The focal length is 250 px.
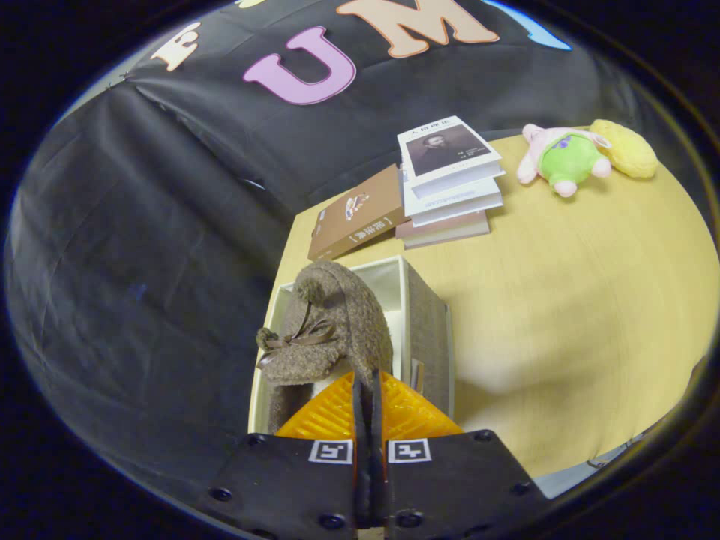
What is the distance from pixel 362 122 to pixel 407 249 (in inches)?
21.18

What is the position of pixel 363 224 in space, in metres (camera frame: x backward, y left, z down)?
(-0.473, -0.006, -0.102)

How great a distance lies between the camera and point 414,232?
0.43 metres

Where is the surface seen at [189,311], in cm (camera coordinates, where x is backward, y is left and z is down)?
(-61.0, 52.1, 13.8)

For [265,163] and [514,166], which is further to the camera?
[265,163]

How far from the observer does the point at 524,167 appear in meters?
0.36

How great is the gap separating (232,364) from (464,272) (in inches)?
28.99

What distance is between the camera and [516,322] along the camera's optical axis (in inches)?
11.40

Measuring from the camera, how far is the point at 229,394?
0.61 m

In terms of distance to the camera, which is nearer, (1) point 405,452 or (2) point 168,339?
(1) point 405,452

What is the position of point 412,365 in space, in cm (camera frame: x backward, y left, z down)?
(-18.2, -4.2, 8.8)

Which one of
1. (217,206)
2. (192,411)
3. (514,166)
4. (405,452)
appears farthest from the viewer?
(217,206)

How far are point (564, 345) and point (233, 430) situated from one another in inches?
35.15

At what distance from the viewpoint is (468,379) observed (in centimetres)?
28.6

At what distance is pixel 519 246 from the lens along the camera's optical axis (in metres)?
0.34

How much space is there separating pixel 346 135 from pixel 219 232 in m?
0.57

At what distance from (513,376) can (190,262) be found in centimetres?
86.6

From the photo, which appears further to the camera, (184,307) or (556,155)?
(184,307)

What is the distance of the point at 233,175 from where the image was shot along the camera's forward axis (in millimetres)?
815

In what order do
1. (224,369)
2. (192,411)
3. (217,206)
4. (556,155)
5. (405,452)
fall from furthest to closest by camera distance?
(217,206), (224,369), (192,411), (556,155), (405,452)

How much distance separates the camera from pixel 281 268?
726mm

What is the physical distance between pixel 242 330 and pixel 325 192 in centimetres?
65.7

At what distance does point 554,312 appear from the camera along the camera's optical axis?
0.26 m
